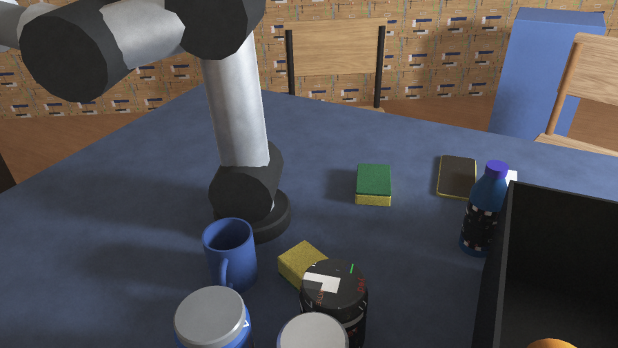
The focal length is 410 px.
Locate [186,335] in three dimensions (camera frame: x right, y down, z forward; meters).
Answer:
(-0.123, 0.163, 0.418)

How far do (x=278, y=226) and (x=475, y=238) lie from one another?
31.3 centimetres

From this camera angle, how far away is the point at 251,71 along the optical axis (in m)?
0.57

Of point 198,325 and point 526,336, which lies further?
point 526,336

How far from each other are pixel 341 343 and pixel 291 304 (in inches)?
7.28

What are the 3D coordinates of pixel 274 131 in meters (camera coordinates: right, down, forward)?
(-0.084, -0.104, 1.019)

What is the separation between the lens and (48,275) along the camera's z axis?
2.132 feet

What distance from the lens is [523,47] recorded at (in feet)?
6.57

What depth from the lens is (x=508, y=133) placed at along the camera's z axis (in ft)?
7.38

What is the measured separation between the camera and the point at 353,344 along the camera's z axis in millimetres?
501

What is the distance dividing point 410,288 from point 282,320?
0.19 meters

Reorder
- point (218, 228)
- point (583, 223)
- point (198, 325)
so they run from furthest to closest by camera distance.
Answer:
point (218, 228) > point (583, 223) > point (198, 325)

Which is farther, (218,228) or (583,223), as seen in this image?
(218,228)

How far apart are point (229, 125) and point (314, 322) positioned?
30.0 centimetres

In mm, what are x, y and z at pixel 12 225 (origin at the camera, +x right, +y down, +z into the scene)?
(-539, 93, 753)

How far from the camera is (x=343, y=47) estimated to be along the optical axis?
5.652ft

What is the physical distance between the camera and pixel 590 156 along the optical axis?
0.89 metres

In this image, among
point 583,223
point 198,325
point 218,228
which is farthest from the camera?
point 218,228

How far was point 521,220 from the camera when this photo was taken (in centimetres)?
55.7

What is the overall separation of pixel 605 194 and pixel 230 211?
2.280ft

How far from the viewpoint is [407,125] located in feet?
3.37

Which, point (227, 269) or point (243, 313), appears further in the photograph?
point (227, 269)

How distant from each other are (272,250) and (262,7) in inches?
14.65
